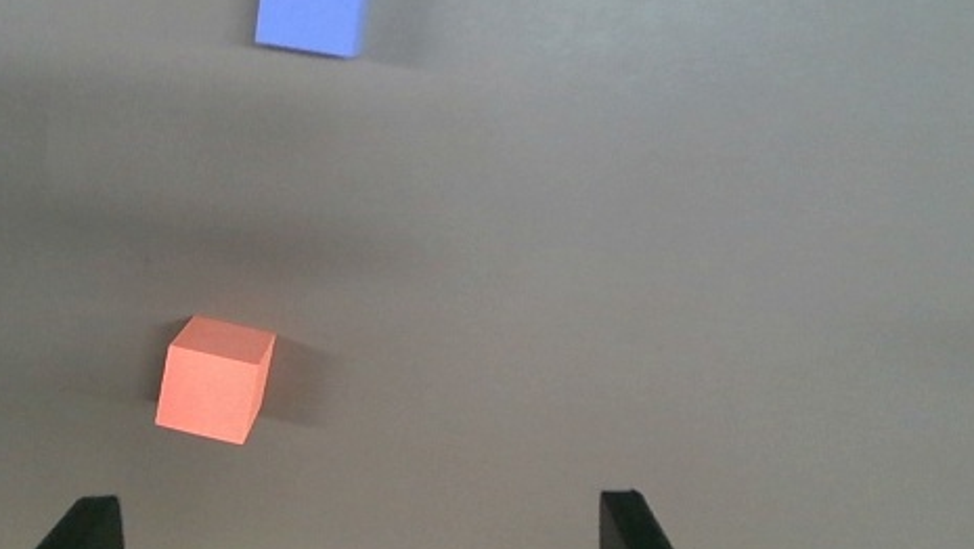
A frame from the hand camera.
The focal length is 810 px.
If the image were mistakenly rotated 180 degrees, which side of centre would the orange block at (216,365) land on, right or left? right
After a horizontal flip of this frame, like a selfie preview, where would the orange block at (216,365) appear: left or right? right
